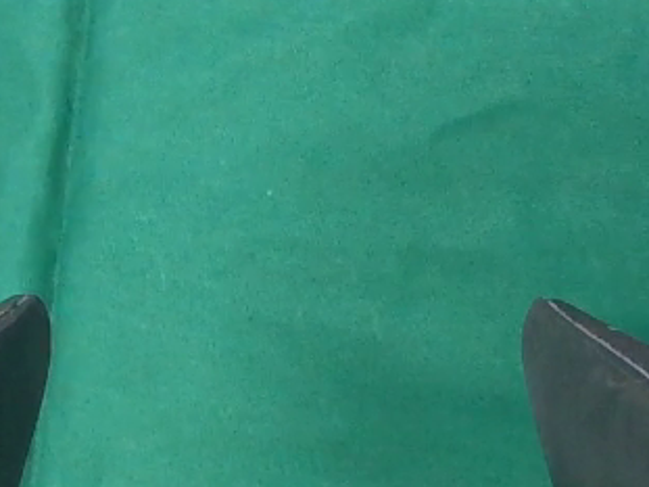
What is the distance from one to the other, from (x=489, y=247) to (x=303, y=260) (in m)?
0.052

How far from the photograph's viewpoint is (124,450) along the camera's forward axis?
0.252 m

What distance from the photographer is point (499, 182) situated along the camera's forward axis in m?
0.220

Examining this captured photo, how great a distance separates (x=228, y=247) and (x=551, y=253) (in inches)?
3.55

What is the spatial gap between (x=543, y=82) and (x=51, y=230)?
0.153 meters

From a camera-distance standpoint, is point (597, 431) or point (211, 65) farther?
point (211, 65)

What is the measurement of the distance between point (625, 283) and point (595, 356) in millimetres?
107

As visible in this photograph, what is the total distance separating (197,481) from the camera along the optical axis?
24.6 centimetres

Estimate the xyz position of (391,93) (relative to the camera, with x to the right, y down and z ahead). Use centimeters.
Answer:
(1.8, -4.2, 22.6)

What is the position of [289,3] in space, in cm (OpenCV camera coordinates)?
(-1.0, -6.9, 23.2)

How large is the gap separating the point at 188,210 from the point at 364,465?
0.290 ft

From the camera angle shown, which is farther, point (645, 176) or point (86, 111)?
point (86, 111)

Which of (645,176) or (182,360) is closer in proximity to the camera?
(645,176)

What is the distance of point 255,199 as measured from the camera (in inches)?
9.36

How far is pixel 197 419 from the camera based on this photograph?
24.5cm

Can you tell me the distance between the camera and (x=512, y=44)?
8.57 inches

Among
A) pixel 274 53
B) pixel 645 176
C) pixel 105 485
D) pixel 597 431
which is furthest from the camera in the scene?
pixel 105 485

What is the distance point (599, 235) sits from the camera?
21.5 centimetres

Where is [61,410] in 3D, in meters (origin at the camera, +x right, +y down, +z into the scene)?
(-0.083, 0.052, 0.257)

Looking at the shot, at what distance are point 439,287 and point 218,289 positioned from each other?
0.211 feet

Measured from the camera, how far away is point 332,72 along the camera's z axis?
9.06 inches

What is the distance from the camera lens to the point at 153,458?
0.250 m

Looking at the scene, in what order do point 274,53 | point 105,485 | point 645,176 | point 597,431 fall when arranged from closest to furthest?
point 597,431
point 645,176
point 274,53
point 105,485
